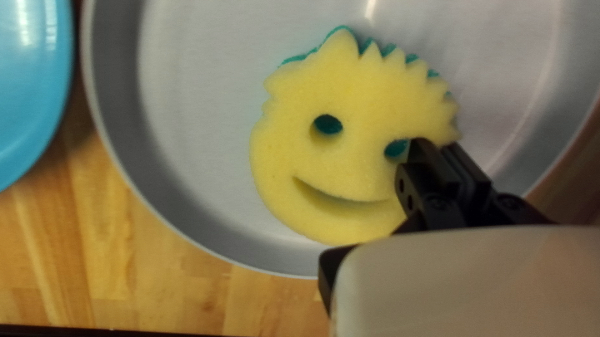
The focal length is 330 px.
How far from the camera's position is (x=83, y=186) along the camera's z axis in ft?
0.675

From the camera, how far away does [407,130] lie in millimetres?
149

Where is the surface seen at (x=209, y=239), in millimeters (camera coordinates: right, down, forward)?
(-55, 45, 208)

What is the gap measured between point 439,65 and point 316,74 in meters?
0.077

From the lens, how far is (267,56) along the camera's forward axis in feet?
0.553

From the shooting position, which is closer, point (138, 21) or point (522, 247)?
point (522, 247)

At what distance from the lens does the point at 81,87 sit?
0.568 feet

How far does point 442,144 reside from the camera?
0.144 meters

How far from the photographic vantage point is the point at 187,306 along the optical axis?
0.274 meters

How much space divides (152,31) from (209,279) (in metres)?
0.183

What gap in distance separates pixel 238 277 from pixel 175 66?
0.166m

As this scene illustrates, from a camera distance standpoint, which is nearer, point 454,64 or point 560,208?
point 454,64

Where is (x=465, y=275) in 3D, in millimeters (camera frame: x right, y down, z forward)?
(35, 22, 69)

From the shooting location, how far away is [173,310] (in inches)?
10.84

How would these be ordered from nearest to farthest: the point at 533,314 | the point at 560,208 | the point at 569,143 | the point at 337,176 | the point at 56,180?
the point at 533,314 → the point at 337,176 → the point at 569,143 → the point at 56,180 → the point at 560,208

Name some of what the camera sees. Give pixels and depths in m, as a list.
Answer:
- grey plate (187, 137): 0.189 m

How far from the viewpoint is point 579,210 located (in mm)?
244

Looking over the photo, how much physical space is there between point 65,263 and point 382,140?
239 mm
